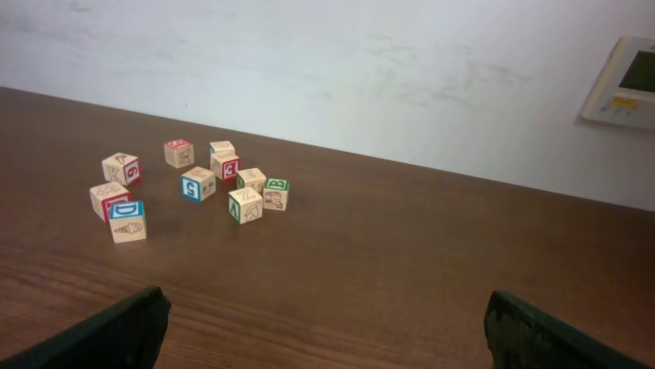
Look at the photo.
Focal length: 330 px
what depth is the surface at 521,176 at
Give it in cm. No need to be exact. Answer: About 61 cm from the camera.
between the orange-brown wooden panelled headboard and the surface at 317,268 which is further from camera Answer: The camera can't see the orange-brown wooden panelled headboard from here.
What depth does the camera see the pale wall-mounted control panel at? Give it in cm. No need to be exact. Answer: It's 50 cm away.
